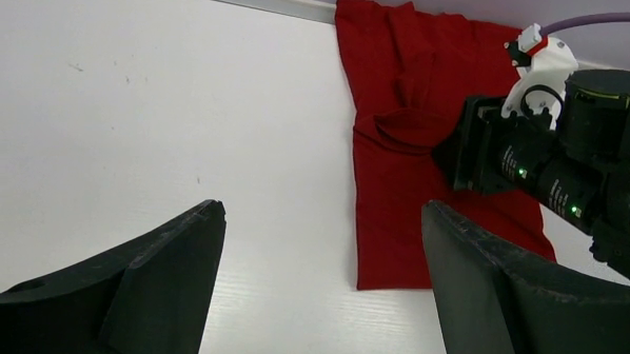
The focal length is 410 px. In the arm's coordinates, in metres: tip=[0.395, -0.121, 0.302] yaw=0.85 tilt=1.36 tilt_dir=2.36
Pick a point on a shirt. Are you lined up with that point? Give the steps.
Shirt: pixel (411, 135)
Where the gripper would land if lowered vertically: (267, 306)
Offset right in the picture ≈ 0.154 m
Offset up in the picture ≈ 0.193 m
Picture right, in the arm's axes = (cos(yaw), sin(yaw)) = (cos(0.85), sin(0.85)) = (0.660, 0.751)
Picture up, in the arm's axes = (-sin(yaw), cos(yaw)) = (-0.751, 0.660)
Move = offset right × picture right + offset up × picture up = 0.154 × (0.660, 0.751) + 0.193 × (-0.751, 0.660) = (-0.043, 0.243) m
New position = tip + move = (0.395, -0.121) + (-0.043, 0.243) = (0.352, 0.122) m
Length of the move = √((-0.043)² + 0.243²) = 0.247 m
Lined up (within 0.02 m)? 0.247 ≥ 0.02, so no
